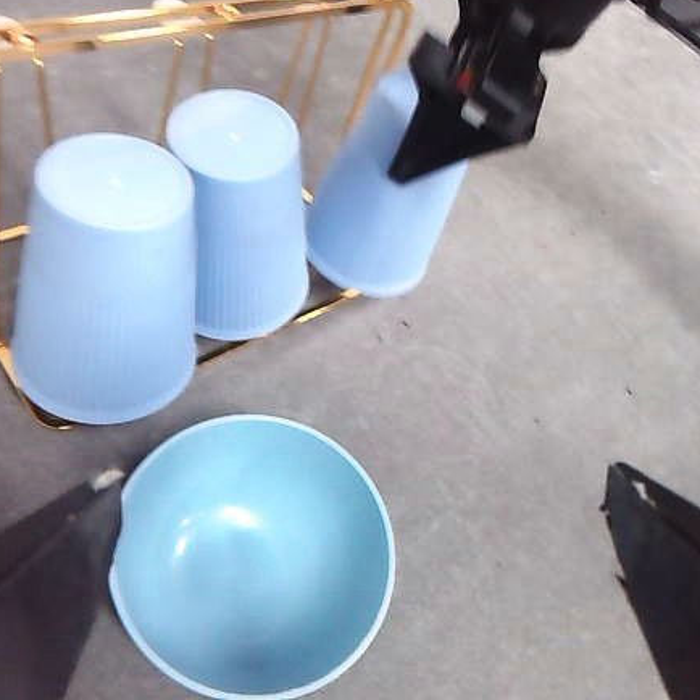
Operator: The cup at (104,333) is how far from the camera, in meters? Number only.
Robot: 0.296
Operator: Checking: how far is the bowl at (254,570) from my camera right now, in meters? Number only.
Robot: 0.347
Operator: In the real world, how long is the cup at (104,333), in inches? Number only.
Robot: 5.0
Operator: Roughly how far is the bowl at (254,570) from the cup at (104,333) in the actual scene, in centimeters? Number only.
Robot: 13.5
